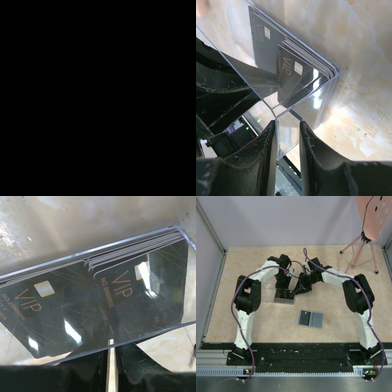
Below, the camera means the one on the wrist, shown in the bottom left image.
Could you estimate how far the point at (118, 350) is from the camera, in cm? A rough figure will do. The point at (118, 350) sits 10 centimeters from the camera.
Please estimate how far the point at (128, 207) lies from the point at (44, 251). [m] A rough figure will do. Measured point to point, the point at (128, 207) and the point at (44, 251) are 0.05 meters apart.
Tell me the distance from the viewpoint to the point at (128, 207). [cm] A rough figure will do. The camera is separated from the point at (128, 207) by 11 centimeters.
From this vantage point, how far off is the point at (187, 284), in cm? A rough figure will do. From the lens, the point at (187, 284) is about 12 centimeters away.
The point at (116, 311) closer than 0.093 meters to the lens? Nope
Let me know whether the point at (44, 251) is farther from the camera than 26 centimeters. Nope
